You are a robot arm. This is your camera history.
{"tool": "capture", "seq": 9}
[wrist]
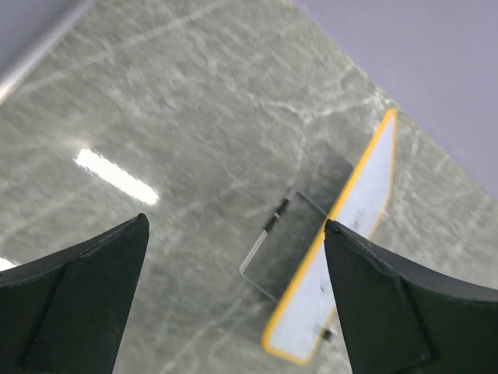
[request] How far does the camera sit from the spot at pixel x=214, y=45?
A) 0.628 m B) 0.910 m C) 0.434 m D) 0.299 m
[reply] C) 0.434 m
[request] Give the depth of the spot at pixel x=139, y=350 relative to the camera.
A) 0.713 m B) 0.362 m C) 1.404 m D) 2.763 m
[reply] B) 0.362 m
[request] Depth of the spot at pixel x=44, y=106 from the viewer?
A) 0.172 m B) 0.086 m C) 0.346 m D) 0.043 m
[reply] C) 0.346 m
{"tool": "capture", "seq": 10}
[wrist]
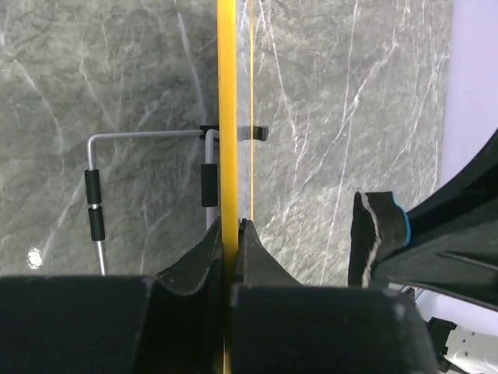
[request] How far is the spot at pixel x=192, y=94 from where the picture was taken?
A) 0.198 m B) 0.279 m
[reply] B) 0.279 m
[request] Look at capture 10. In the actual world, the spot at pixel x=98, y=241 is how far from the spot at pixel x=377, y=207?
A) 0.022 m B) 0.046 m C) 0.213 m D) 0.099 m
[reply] C) 0.213 m
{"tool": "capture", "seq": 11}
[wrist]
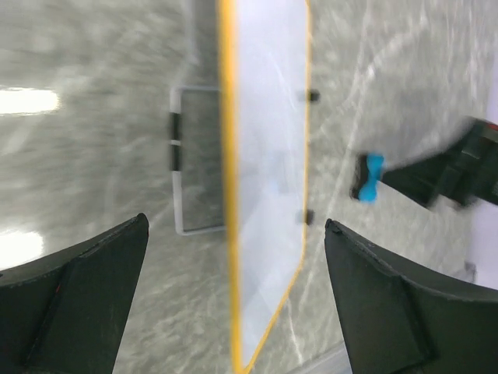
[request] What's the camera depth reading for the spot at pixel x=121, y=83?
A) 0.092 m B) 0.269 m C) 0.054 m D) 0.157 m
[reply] B) 0.269 m
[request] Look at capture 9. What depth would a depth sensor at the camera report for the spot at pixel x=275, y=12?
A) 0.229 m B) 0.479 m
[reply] B) 0.479 m
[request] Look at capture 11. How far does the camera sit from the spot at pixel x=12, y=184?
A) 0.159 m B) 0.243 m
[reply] B) 0.243 m
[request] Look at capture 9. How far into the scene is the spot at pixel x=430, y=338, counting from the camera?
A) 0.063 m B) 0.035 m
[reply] A) 0.063 m
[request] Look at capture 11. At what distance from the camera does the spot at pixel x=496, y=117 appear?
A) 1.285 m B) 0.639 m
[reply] B) 0.639 m
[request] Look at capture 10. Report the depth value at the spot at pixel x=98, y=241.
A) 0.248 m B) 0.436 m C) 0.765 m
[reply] A) 0.248 m
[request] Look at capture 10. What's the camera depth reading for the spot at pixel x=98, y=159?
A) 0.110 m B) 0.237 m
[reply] B) 0.237 m
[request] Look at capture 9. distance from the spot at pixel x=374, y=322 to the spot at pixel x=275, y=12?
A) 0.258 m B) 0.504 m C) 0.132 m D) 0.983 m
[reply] B) 0.504 m
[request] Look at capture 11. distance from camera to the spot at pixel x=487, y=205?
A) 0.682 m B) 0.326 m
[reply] A) 0.682 m
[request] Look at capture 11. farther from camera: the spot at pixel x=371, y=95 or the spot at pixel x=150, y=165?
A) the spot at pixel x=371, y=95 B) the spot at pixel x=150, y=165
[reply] A) the spot at pixel x=371, y=95
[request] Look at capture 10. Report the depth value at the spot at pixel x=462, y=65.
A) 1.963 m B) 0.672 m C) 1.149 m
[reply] B) 0.672 m
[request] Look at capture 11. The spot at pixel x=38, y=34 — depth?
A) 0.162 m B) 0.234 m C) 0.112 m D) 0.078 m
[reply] B) 0.234 m
